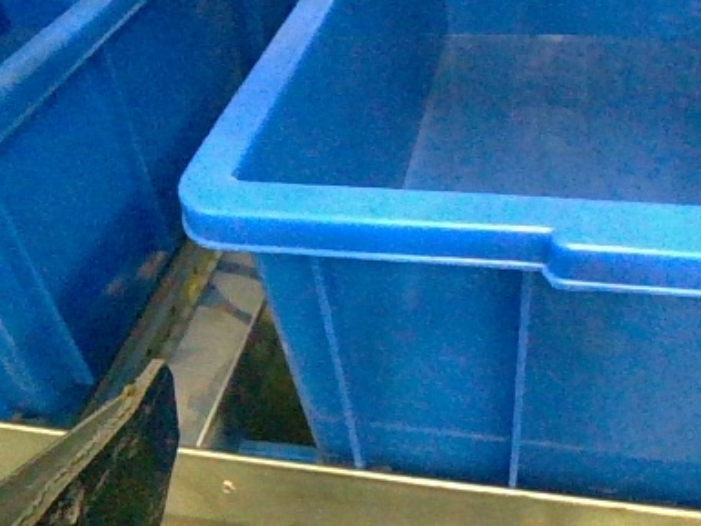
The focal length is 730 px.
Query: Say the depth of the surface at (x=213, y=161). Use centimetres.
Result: 24.5 cm
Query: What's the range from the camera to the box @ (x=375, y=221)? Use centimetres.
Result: 21.0 cm
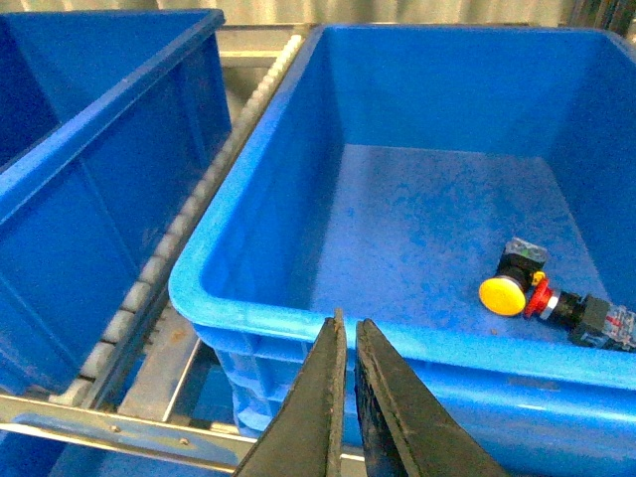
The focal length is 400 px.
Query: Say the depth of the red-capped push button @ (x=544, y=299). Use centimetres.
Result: 33.8 cm
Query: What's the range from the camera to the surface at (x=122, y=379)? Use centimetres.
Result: 37.0 cm
